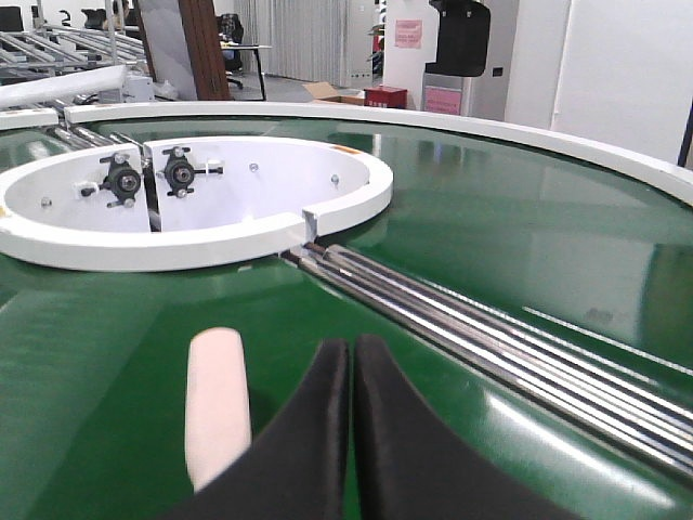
closest to lens, point [203, 77] or point [540, 421] = Point [540, 421].
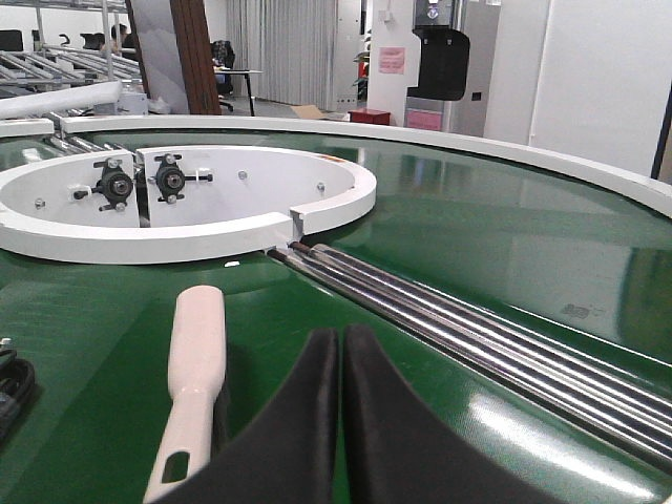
closest to lens, point [36, 176] or point [172, 79] = Point [36, 176].
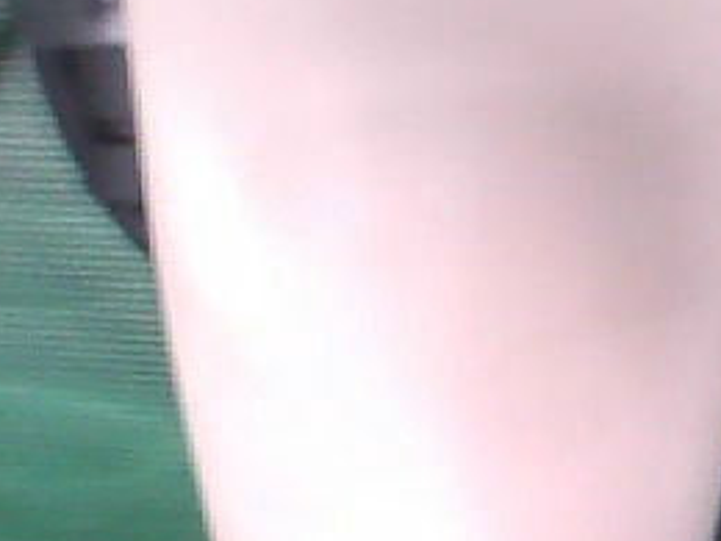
closest to lens, point [309, 395] or point [73, 453] = Point [309, 395].
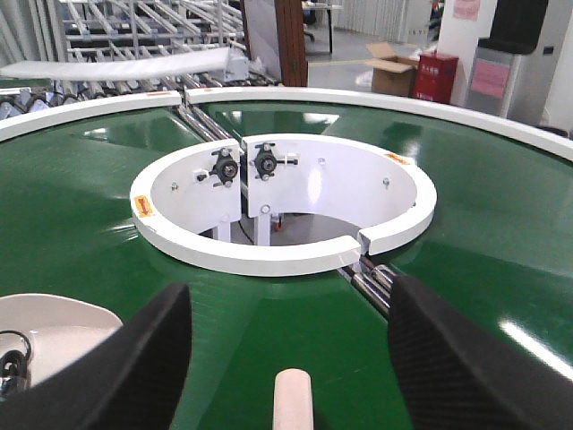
closest to lens, point [304, 173] or point [188, 61] = Point [304, 173].
